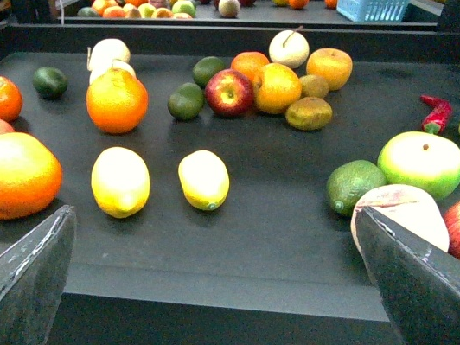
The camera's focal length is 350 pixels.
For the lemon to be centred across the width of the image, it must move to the right.
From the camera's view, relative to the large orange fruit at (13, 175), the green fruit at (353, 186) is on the right.
